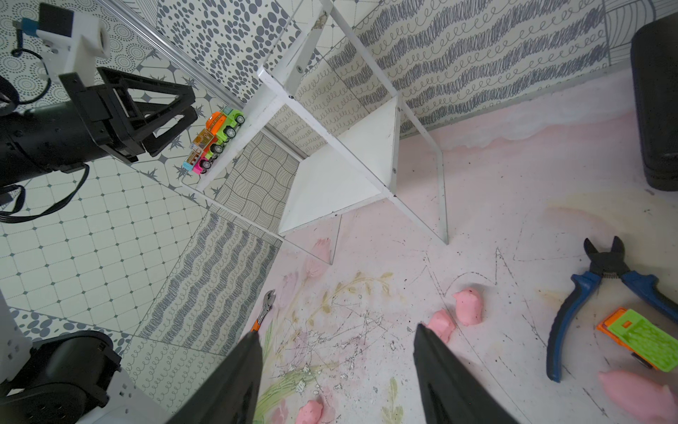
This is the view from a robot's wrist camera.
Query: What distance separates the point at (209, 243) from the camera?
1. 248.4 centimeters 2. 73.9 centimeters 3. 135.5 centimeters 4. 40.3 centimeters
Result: 2
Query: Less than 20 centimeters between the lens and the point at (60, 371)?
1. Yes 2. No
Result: 2
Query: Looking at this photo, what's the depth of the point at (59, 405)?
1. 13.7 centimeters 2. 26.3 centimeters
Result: 2
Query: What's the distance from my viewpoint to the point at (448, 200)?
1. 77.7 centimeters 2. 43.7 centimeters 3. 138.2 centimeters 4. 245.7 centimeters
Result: 2
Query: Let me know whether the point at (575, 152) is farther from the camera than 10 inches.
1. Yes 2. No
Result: 1
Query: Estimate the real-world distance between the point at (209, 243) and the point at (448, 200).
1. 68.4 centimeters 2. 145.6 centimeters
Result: 1
